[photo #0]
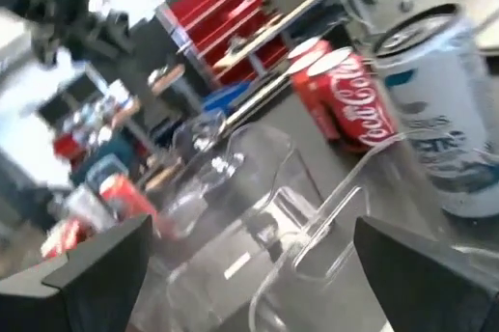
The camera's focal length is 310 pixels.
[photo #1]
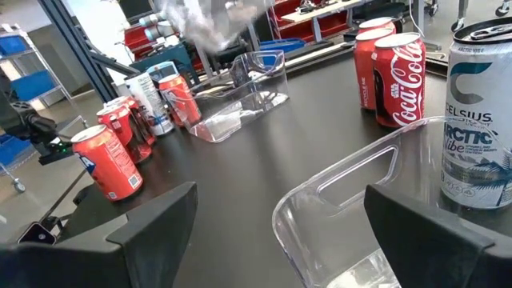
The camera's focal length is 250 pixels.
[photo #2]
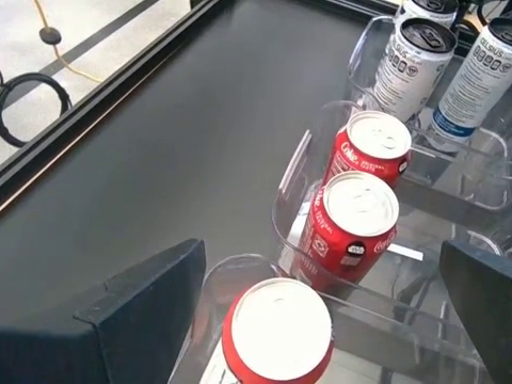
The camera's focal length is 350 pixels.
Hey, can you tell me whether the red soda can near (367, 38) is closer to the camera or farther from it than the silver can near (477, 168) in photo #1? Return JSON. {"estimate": "farther"}
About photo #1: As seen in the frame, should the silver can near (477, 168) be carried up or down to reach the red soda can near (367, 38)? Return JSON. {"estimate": "up"}
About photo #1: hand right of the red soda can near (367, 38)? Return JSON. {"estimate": false}
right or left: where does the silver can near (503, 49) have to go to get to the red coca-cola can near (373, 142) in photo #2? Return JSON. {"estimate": "left"}
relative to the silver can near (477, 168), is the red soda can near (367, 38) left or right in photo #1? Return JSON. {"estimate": "left"}
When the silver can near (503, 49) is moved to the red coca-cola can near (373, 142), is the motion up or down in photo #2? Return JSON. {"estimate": "down"}
